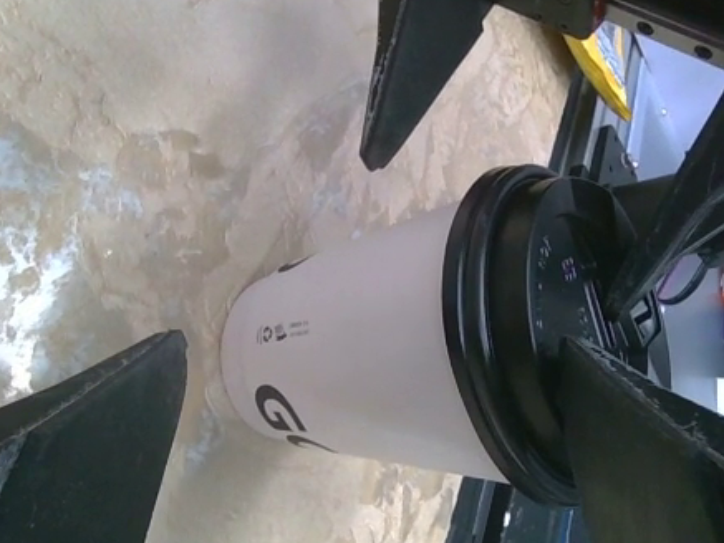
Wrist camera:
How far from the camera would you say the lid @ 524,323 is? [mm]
Around 138 millimetres

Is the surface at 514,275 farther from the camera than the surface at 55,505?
Yes

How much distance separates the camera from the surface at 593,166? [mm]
Around 516 millimetres

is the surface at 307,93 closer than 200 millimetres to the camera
No

